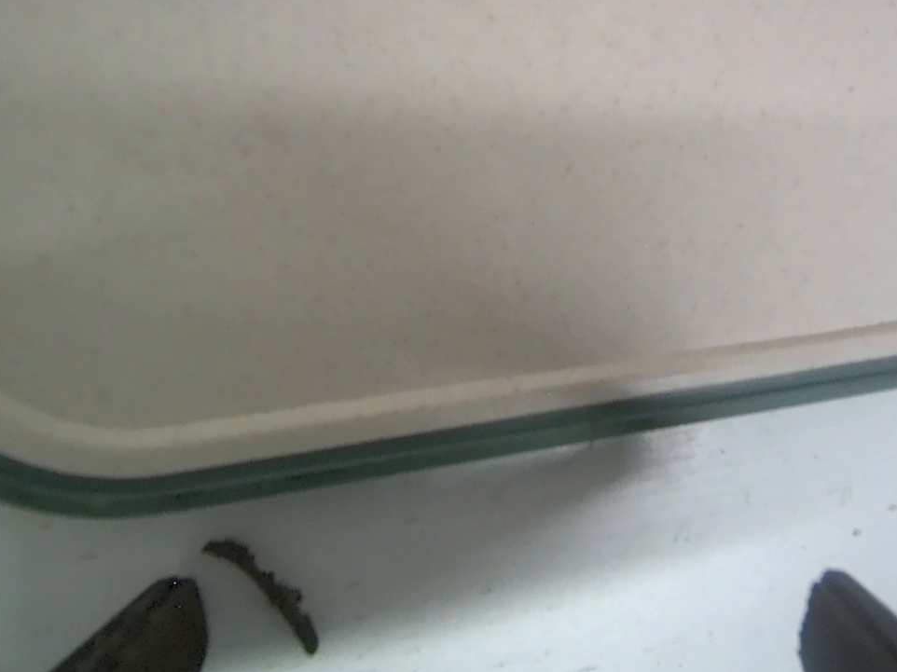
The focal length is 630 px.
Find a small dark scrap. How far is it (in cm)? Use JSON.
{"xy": [272, 589], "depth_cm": 9.9}
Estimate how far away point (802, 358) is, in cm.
12.0
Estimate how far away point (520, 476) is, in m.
0.108
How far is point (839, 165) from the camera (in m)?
0.115
